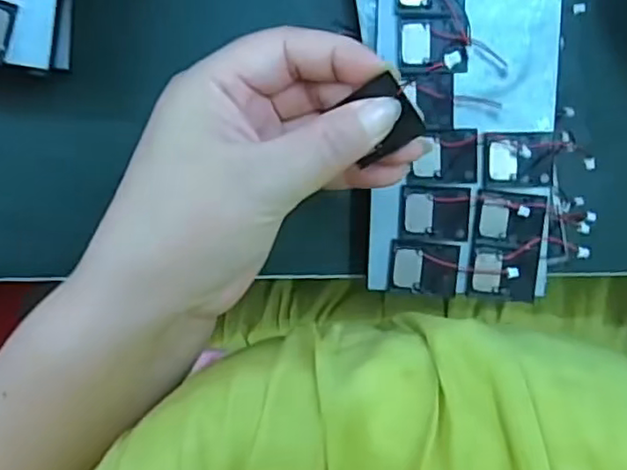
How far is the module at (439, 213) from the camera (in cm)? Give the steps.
Edge pixels: (399, 213), (469, 213)
True size ≈ 3.1 cm
Apparent size = 469 - 399 = 70 px
Focal length ≈ 640 px
Distance from the camera = focal length × true size / apparent size = 640 × 3.1 / 70 = 28.3 cm
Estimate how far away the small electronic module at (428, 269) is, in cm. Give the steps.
Edge pixels: (390, 266), (458, 272)
True size ≈ 3.1 cm
Apparent size = √((458 - 390)² + (272 - 266)²) = 68 px
Distance from the camera = focal length × true size / apparent size = 640 × 3.1 / 68 = 29.2 cm
